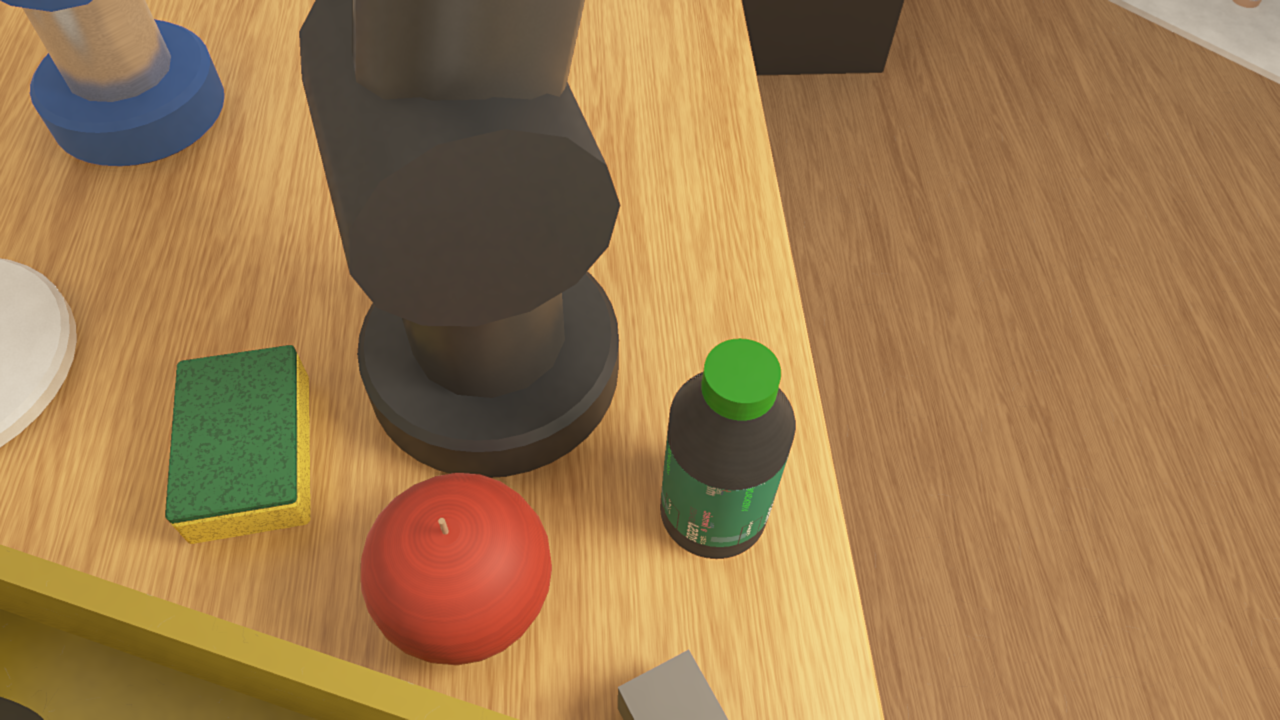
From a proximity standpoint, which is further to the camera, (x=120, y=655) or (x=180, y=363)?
(x=180, y=363)

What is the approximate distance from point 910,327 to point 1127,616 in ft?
1.455

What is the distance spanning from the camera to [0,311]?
509 mm

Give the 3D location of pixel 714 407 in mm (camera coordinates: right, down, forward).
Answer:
(29, 18, 371)

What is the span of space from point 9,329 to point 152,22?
20.1 centimetres

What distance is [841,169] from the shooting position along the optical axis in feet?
4.848

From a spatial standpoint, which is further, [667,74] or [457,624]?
[667,74]

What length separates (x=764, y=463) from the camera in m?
0.385

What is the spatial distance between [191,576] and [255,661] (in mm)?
117

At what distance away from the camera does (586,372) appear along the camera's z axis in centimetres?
47.2

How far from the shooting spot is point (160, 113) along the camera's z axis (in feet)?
1.871

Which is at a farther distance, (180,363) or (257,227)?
(257,227)

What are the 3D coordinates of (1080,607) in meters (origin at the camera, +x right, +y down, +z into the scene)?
(0.504, 0.283, 1.094)

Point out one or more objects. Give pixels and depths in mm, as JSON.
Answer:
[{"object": "sponge", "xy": [239, 445], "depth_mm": 450}]

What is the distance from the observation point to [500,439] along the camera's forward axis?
0.450m

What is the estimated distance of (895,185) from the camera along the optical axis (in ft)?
4.795

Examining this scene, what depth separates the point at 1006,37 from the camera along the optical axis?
166.9 centimetres

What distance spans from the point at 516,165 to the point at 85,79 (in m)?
0.380
